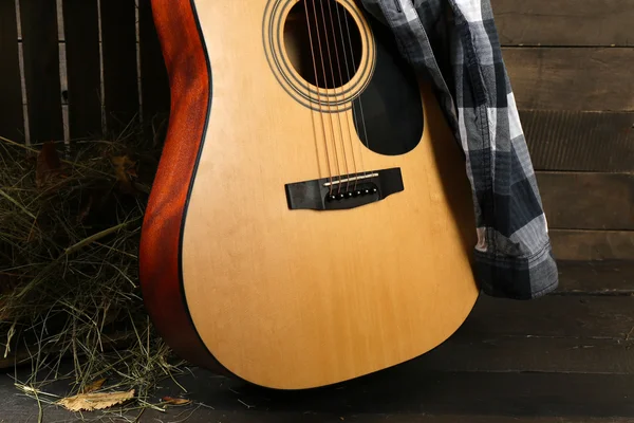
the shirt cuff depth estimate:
1.3 m
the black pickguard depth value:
1.3 m
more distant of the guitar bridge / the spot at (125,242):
the spot at (125,242)
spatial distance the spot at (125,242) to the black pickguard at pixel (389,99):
0.4 m
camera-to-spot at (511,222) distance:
1.3 m
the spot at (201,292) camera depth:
1.1 m
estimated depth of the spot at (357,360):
1.2 m
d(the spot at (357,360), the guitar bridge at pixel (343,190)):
0.2 m
